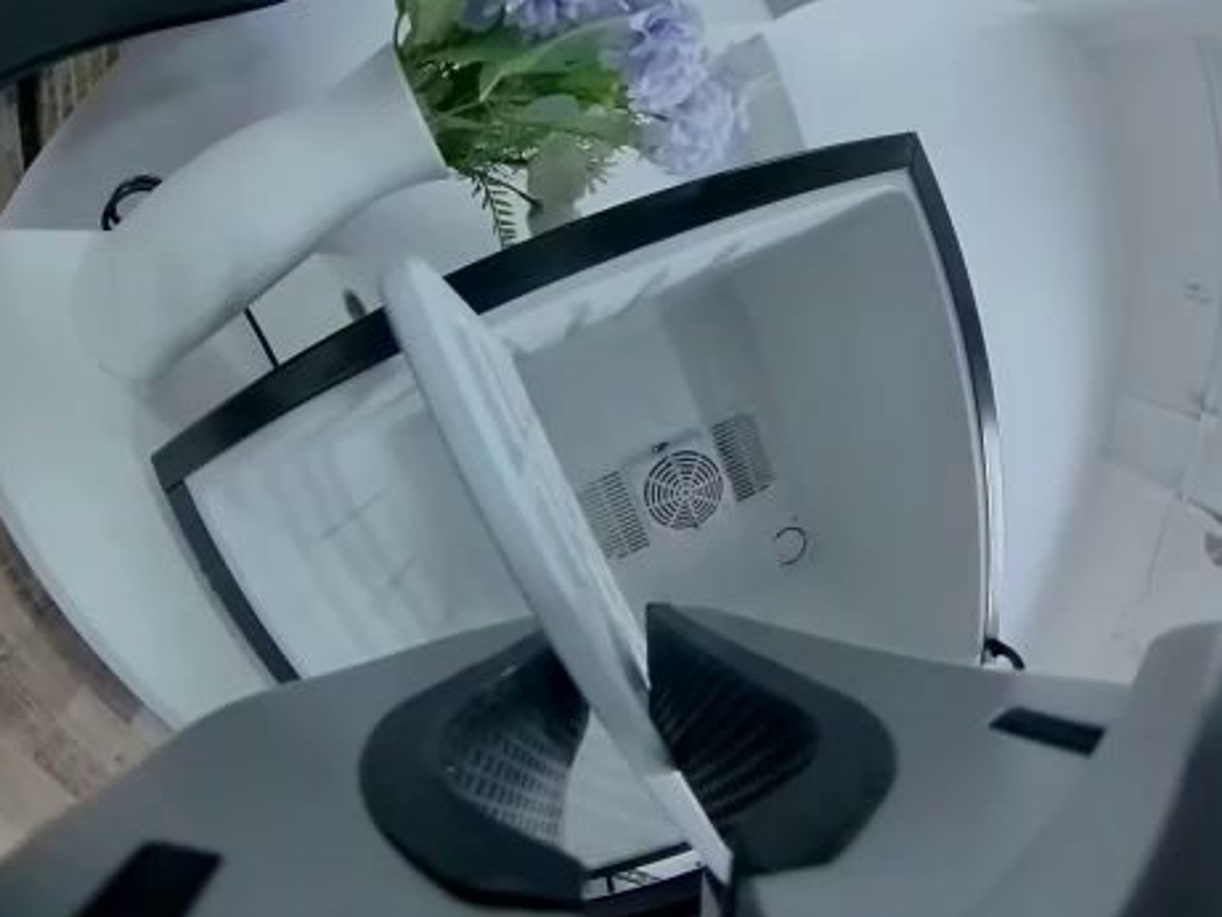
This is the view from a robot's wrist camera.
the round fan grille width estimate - 7.7 centimetres
